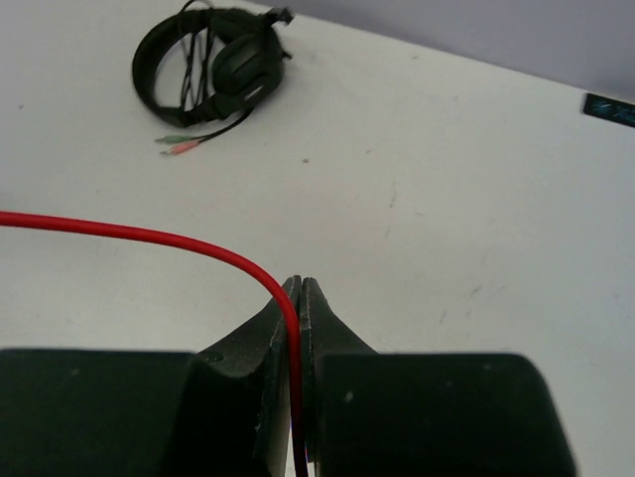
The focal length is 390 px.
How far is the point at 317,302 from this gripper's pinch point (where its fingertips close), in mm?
36

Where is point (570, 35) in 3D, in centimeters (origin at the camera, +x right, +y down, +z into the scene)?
(27.9, -23.1, 42.5)

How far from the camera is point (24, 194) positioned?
1.545 feet

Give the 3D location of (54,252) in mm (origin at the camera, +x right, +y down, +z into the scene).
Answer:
(-300, 10, 438)

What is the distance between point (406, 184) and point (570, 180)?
177mm

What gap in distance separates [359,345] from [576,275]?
38.6 centimetres

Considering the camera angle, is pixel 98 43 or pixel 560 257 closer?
pixel 560 257

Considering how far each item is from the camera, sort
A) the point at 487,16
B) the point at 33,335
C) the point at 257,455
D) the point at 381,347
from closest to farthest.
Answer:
the point at 257,455 < the point at 381,347 < the point at 33,335 < the point at 487,16

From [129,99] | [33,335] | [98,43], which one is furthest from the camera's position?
[98,43]

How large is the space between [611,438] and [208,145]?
50.1 centimetres

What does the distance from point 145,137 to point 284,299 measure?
0.452 metres

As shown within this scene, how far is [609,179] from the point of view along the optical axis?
417mm

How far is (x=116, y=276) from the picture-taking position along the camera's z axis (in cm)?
42.1

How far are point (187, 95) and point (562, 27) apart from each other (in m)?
0.447

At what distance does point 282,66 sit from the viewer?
1.493 ft

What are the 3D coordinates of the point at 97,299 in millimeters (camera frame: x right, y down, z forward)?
(-236, 59, 413)

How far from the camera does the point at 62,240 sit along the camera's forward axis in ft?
1.453

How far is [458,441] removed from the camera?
0.096ft

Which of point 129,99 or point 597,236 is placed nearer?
point 597,236

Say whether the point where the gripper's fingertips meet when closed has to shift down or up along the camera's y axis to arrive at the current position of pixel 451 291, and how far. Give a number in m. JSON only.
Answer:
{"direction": "down", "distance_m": 0.030}

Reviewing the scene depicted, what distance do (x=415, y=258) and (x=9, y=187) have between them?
49.6 centimetres

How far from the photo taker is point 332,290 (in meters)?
0.396

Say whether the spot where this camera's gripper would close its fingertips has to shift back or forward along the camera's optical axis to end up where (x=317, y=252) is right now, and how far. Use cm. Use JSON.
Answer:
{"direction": "forward", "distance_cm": 26.3}

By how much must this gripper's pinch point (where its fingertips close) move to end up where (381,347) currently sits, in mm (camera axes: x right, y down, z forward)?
(67, 82, 223)

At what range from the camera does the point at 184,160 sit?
0.470 m

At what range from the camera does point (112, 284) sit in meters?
0.418

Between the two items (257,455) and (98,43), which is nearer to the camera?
(257,455)
